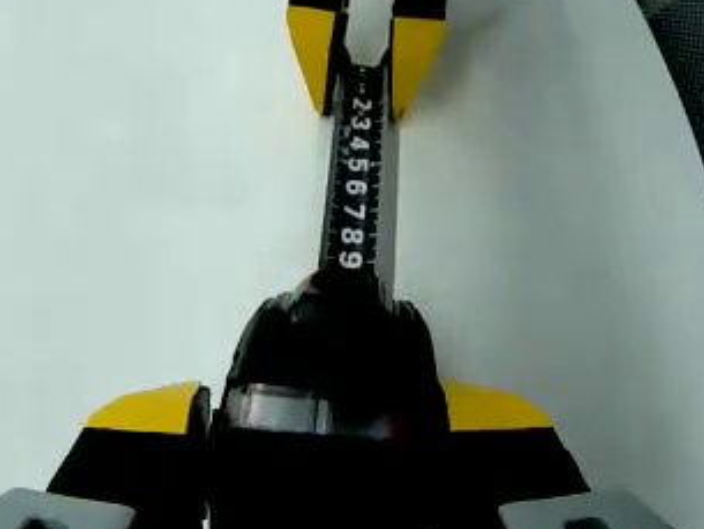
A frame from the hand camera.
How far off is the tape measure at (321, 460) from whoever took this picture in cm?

8.5

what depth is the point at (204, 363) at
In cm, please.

17.7

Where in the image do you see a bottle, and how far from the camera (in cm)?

Not found.

